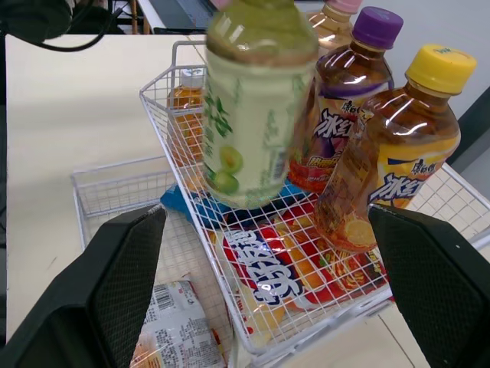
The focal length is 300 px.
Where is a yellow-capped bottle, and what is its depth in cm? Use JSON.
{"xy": [398, 152], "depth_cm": 19.3}
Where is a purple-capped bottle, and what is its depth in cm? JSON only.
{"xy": [349, 114], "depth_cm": 23.9}
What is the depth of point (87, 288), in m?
0.06
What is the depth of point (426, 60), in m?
0.17
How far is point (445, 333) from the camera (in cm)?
6.6
